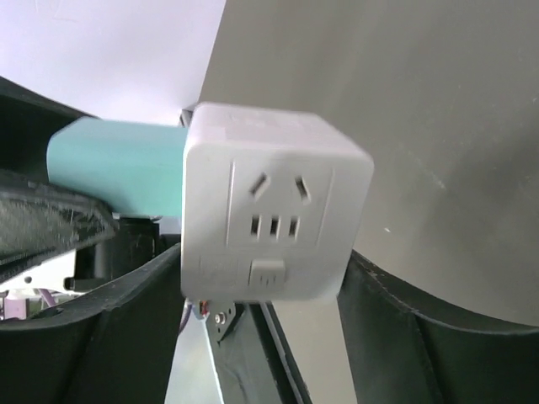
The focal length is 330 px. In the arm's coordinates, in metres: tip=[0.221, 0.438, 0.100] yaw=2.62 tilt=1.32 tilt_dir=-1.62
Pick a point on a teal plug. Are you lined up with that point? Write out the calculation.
Teal plug: pixel (119, 177)
Where the gripper would land, going straight down: (261, 249)
Gap right in the picture ≈ 0.018 m, after correcting for the viewing angle (in raw pixels, the point is left of the landing spot)
Gap up in the picture ≈ 0.022 m
Picture right, in the arm's axes = (cos(yaw), sin(yaw)) = (cos(2.62), sin(2.62)) = (-0.867, 0.498)
Picture up, in the arm's axes = (-sin(yaw), cos(yaw)) = (-0.498, -0.867)
Move = gap right × picture right + gap up × picture up = 0.018 × (-0.867, 0.498) + 0.022 × (-0.498, -0.867) = (-0.027, -0.010) m
Target = tip + move = (0.221, 0.438) + (-0.027, -0.010) = (0.194, 0.428) m
Distance to move = √((-0.027)² + (-0.010)²) = 0.029 m
Lined up (within 0.02 m)? 0.029 ≥ 0.02, so no
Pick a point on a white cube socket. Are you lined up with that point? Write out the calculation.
White cube socket: pixel (265, 203)
Where the gripper would land, going straight down: (261, 249)
Gap right in the picture ≈ 0.044 m
Gap up in the picture ≈ 0.013 m
Picture right, in the arm's axes = (cos(yaw), sin(yaw)) = (cos(2.62), sin(2.62)) = (-0.867, 0.498)
Picture up, in the arm's axes = (-sin(yaw), cos(yaw)) = (-0.498, -0.867)
Move = gap right × picture right + gap up × picture up = 0.044 × (-0.867, 0.498) + 0.013 × (-0.498, -0.867) = (-0.045, 0.011) m
Target = tip + move = (0.221, 0.438) + (-0.045, 0.011) = (0.176, 0.449) m
Distance to move = √((-0.045)² + 0.011²) = 0.046 m
Lined up (within 0.02 m)? 0.046 ≥ 0.02, so no
